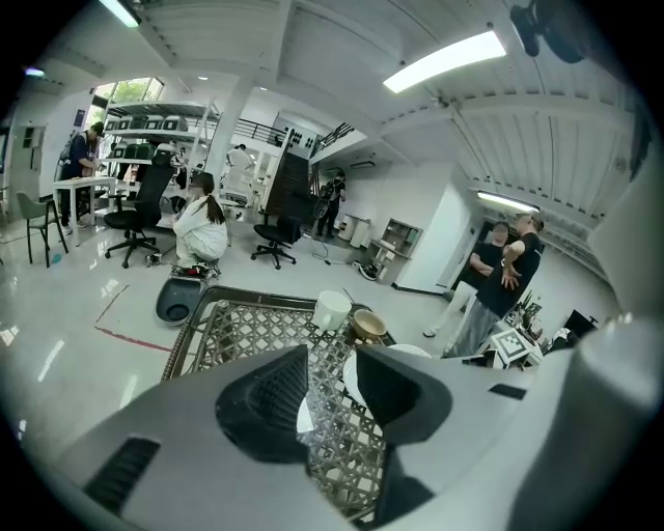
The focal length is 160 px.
Operator: Which lies at the greater depth: the surface at (226,267) or the surface at (413,306)?
Robot: the surface at (413,306)
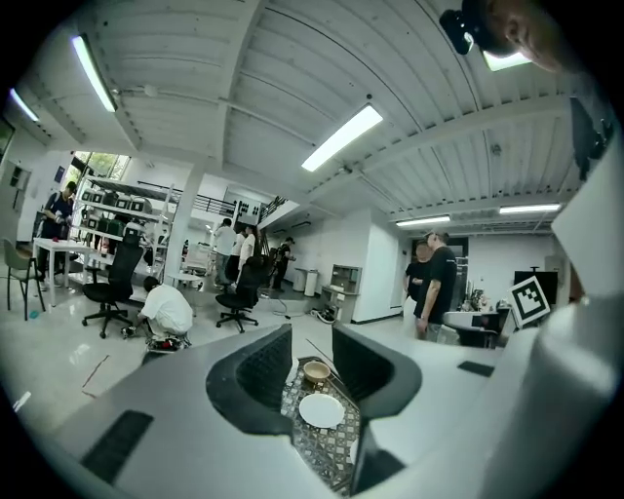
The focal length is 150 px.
Operator: Which lies at the greater depth: the surface at (256,158) or the surface at (327,230)?
Robot: the surface at (327,230)
